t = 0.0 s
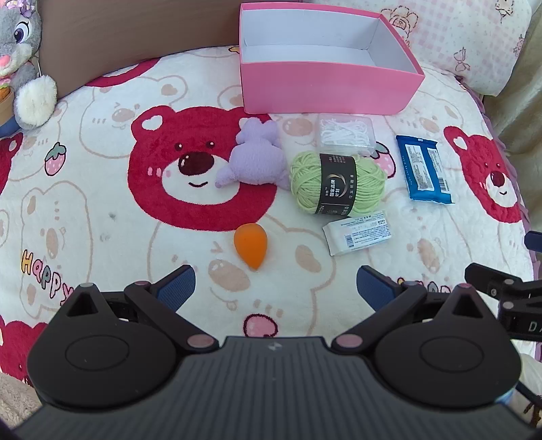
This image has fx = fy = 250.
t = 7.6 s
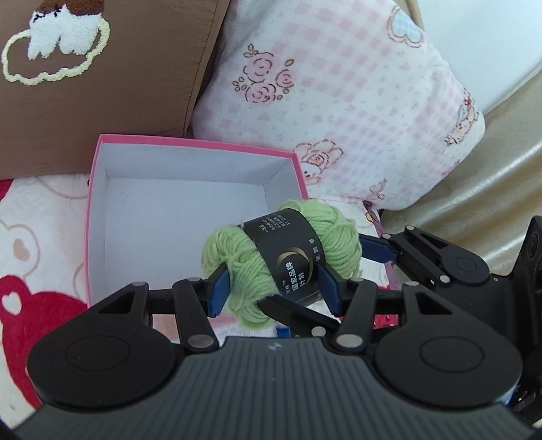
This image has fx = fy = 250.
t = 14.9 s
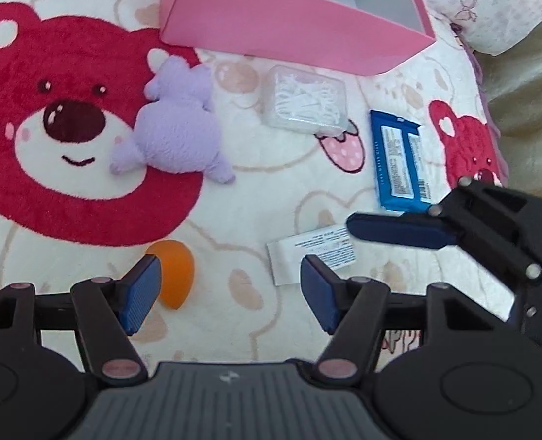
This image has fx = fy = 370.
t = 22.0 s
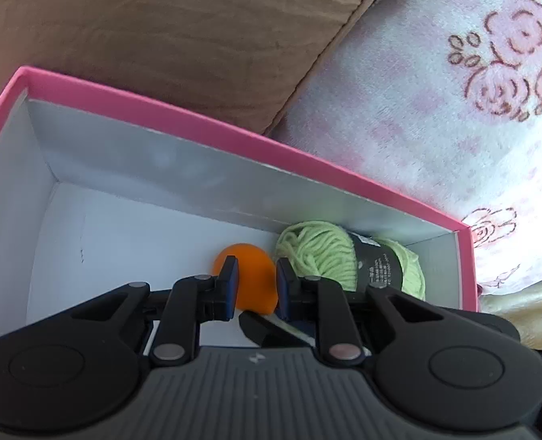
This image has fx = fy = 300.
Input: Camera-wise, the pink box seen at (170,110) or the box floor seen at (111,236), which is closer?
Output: pink box
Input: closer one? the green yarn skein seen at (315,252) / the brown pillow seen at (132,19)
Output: brown pillow
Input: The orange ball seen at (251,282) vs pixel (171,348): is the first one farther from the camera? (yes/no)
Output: Yes.
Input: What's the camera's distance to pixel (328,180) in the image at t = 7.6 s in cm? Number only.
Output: 47.9
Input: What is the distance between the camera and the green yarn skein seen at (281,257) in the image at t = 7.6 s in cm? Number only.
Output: 14.0
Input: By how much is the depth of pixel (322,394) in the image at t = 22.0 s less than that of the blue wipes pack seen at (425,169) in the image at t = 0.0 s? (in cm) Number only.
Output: 29.1
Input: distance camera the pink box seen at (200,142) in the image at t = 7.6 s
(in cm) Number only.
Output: 31.0
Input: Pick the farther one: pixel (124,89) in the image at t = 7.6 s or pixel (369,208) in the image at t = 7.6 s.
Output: pixel (369,208) in the image at t = 7.6 s
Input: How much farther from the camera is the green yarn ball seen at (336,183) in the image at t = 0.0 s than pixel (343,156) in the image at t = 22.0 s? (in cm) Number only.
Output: 11.2
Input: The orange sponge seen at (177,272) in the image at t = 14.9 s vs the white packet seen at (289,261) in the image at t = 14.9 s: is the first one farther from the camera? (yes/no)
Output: No.
